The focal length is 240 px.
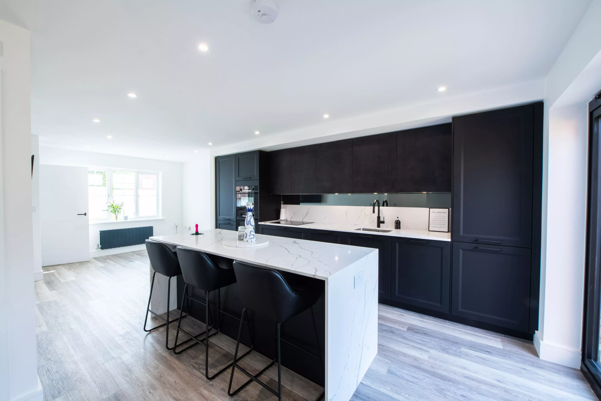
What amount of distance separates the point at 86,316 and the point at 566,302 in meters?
4.74

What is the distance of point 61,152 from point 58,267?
7.98 ft

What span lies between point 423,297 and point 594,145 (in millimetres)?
2005

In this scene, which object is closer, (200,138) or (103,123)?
(103,123)

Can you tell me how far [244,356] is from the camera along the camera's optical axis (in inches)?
81.5

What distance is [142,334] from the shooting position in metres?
2.44

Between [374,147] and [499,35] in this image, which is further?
[374,147]

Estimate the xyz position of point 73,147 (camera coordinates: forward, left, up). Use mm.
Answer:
(5223, 4858, 1125)

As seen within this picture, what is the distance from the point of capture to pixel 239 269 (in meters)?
1.56

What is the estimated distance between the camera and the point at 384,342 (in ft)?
7.64

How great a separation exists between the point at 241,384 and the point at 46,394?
4.38 feet

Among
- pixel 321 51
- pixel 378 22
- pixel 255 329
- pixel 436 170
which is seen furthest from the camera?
pixel 436 170

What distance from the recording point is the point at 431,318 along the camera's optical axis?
9.27 ft

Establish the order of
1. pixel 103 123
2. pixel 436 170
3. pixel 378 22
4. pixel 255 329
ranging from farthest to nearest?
pixel 103 123 > pixel 436 170 > pixel 255 329 > pixel 378 22

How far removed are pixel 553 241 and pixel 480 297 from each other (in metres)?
0.86

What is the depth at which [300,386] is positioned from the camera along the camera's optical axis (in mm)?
1771

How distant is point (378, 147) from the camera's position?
3393 millimetres

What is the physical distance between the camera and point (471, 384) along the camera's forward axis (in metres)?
1.79

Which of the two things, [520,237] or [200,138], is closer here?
[520,237]

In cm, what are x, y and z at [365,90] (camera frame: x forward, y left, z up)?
(243, -65, 110)

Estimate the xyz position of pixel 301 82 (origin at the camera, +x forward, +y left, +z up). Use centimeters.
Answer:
(230, -1, 111)

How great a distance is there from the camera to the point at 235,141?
4.70 m

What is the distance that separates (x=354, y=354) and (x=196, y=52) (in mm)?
2426
